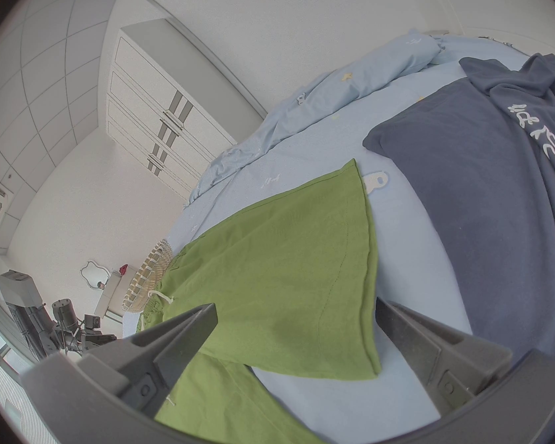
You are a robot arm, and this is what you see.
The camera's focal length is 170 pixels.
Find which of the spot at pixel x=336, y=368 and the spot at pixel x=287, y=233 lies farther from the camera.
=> The spot at pixel x=287, y=233 sits farther back.
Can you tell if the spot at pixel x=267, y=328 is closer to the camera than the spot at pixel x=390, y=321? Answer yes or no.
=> no
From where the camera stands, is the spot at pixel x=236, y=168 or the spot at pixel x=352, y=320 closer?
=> The spot at pixel x=352, y=320 is the nearer one.
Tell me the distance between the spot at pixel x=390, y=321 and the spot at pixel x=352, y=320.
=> It's about 0.032 m.
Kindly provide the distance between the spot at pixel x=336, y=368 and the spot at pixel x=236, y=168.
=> Looks like 0.725 m.
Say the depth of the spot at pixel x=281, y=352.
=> Roughly 0.106 m from the viewpoint.
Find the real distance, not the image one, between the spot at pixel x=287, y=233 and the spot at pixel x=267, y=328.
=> Somewhere around 0.111 m.
